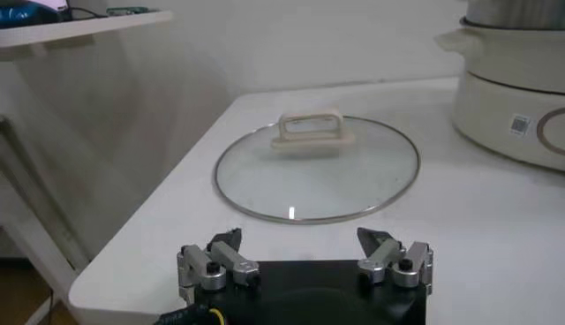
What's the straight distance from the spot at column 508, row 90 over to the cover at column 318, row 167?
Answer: roughly 23.6 cm
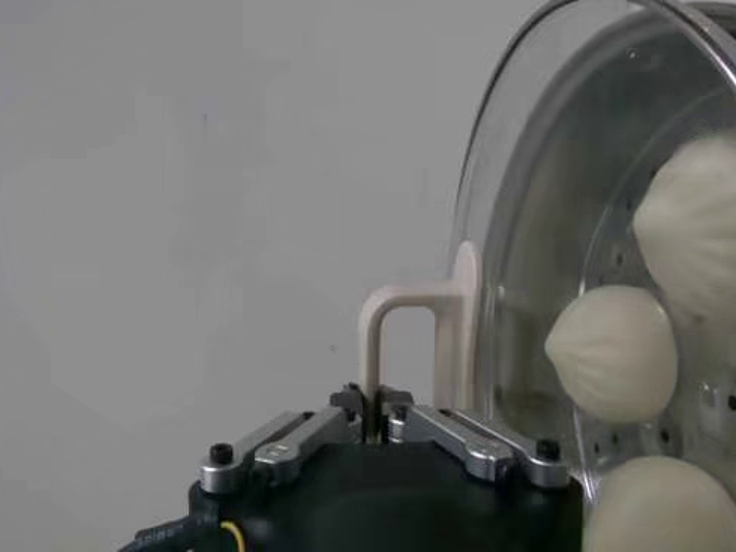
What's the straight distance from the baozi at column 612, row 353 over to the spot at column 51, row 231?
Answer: roughly 51.5 cm
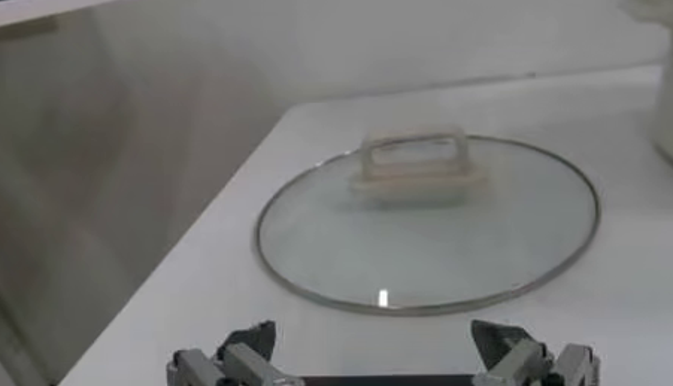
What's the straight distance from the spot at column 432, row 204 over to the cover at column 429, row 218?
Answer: roughly 2.1 cm
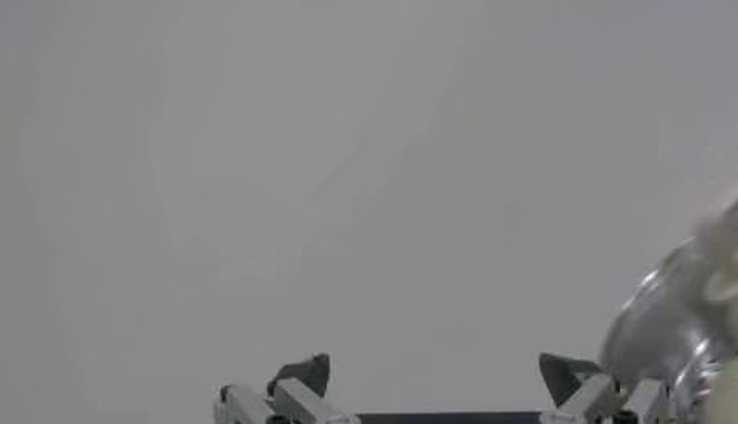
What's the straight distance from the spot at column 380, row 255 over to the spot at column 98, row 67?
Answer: roughly 37.5 cm
